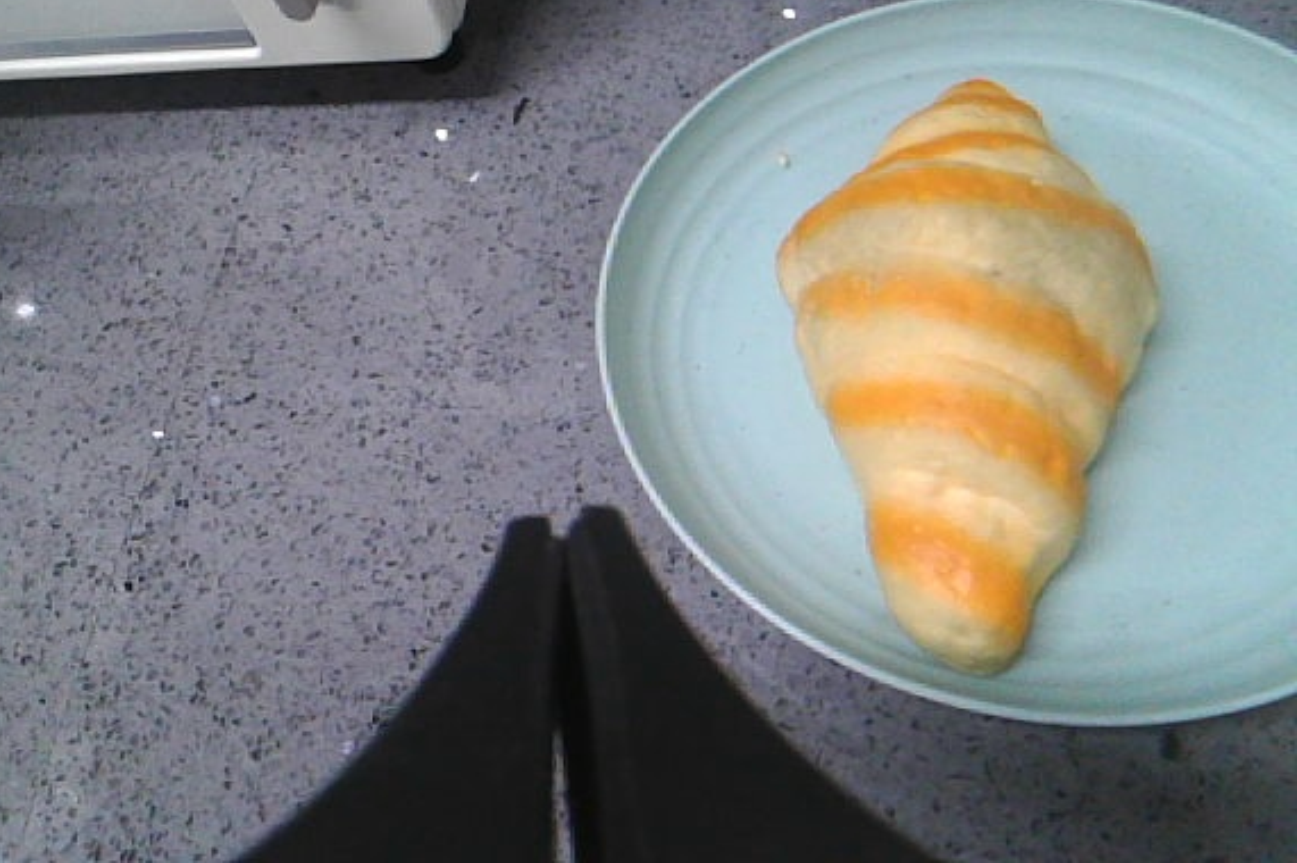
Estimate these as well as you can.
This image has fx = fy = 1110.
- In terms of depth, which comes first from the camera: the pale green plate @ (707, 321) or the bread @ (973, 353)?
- It looks like the bread is nearer.
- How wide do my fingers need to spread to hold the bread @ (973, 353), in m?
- roughly 0.077 meters
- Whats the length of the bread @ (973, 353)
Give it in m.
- 0.115 meters end to end.
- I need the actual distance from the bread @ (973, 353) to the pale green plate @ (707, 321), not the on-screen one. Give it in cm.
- Looks like 8.1 centimeters.
